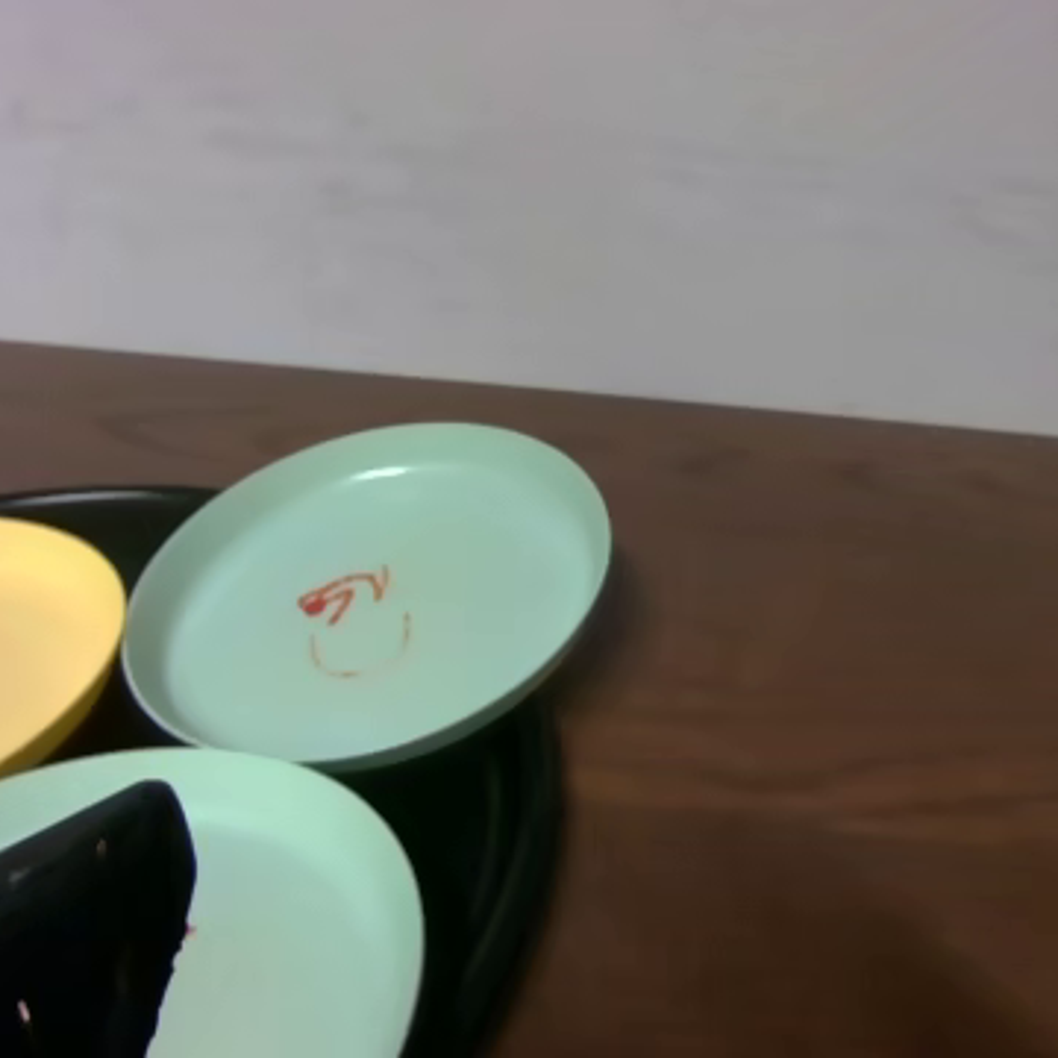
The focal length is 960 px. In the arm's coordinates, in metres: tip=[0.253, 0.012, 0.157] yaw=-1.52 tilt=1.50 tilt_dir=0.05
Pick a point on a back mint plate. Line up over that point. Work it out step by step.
Back mint plate: pixel (368, 592)
Spot straight below the gripper: below the picture
Error right in the picture ≈ -0.108 m
Error up in the picture ≈ 0.251 m
Picture right, in the arm's axes = (cos(yaw), sin(yaw)) = (cos(-1.52), sin(-1.52)) = (0.051, -0.999)
Picture up, in the arm's axes = (-sin(yaw), cos(yaw)) = (0.999, 0.051)
Move = error right × picture right + error up × picture up = -0.108 × (0.051, -0.999) + 0.251 × (0.999, 0.051) = (0.245, 0.121) m
New position = tip + move = (0.253, 0.012) + (0.245, 0.121) = (0.498, 0.133) m
Length of the move = √(0.245² + 0.121²) = 0.273 m
Lined up before the move (within 0.02 m)? 0.273 ≥ 0.02, so no
